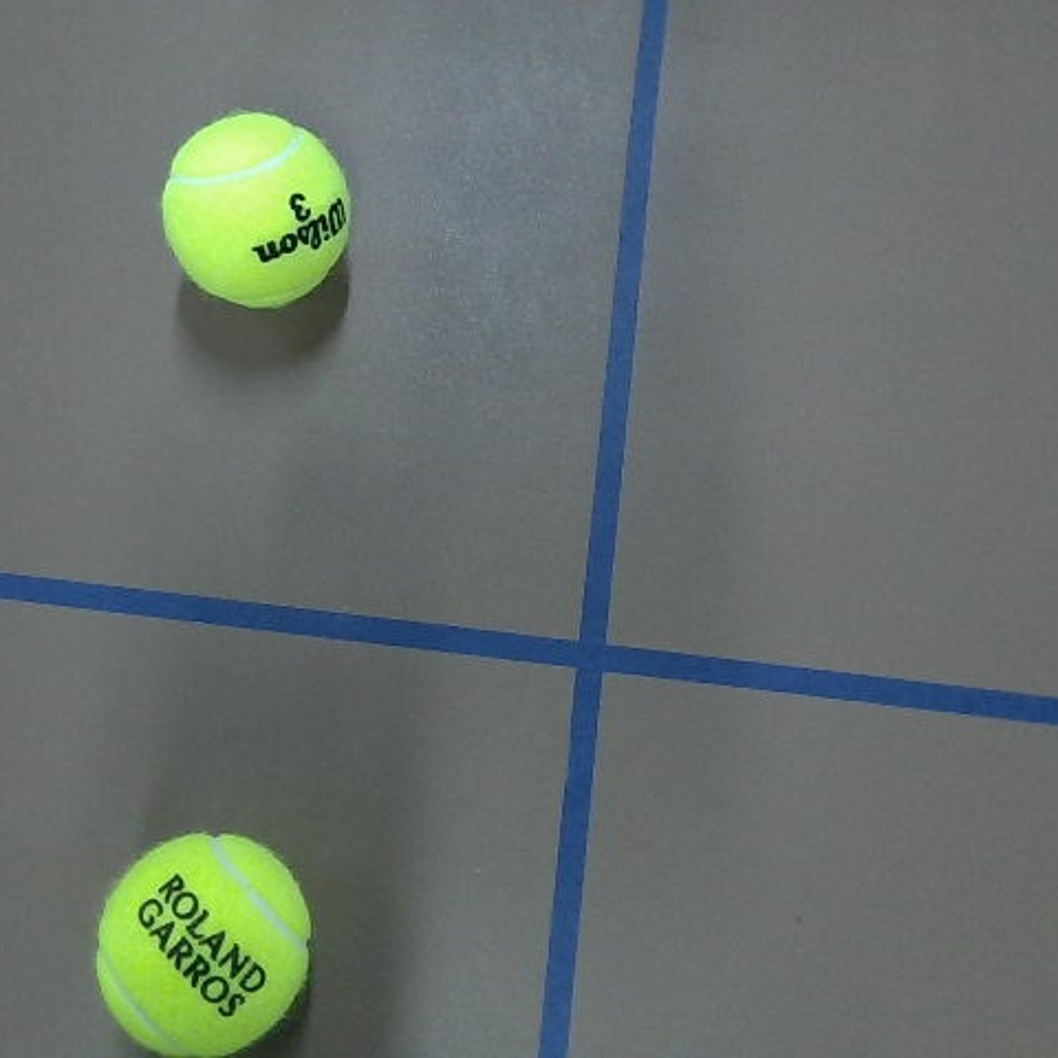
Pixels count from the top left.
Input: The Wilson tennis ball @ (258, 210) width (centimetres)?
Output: Around 6.8cm.
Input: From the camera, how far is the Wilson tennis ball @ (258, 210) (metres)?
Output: Around 0.352m.
